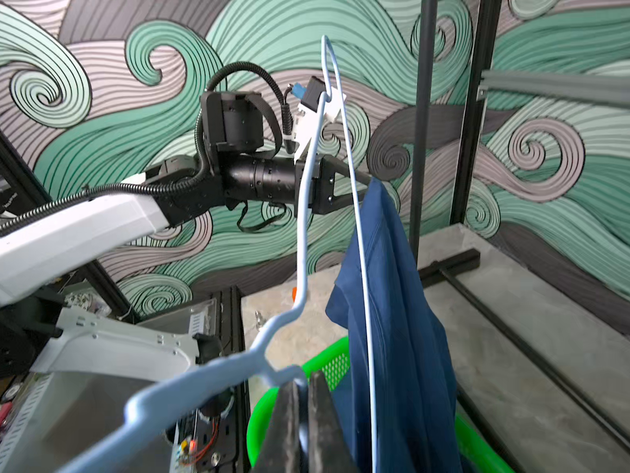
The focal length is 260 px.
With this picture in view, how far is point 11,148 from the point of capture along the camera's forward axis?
46.0cm

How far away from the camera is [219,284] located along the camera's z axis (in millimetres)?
754

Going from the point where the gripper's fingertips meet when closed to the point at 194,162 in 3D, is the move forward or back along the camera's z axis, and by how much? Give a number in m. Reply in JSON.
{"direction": "forward", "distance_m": 0.222}

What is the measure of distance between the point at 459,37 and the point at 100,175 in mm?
828

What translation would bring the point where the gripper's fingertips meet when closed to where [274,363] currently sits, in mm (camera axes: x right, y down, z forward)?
(-85, 208, 482)

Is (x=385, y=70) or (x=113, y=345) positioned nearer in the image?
(x=113, y=345)

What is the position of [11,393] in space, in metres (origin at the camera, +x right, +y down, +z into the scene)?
(-0.715, 0.343, 0.587)

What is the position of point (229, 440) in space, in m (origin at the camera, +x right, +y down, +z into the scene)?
(-0.149, 0.329, 0.454)

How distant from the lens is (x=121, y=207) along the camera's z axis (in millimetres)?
278

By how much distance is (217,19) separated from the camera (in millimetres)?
464

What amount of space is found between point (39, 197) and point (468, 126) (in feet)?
3.297

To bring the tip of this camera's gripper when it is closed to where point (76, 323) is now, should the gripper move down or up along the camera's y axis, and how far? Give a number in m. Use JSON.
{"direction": "down", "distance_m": 0.053}

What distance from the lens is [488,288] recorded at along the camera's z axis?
26.00 inches

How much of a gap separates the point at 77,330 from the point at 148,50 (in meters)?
0.444

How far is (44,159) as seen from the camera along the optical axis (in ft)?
1.606

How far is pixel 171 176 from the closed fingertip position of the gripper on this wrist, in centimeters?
27.8

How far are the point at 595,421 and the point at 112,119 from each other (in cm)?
95.8

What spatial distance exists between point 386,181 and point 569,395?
527 millimetres

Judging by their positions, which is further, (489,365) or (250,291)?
(250,291)

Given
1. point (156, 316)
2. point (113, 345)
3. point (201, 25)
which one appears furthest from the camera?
point (156, 316)

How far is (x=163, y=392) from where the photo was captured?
6.1cm

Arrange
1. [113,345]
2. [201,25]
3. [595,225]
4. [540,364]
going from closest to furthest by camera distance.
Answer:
[113,345], [201,25], [540,364], [595,225]

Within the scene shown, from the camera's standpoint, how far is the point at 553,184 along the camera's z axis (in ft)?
1.962

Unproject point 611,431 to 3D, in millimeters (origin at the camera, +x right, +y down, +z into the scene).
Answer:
(439, 271, 421)

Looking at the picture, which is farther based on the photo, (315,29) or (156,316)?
(156,316)

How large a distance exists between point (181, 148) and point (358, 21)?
0.436 meters

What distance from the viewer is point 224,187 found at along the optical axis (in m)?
0.331
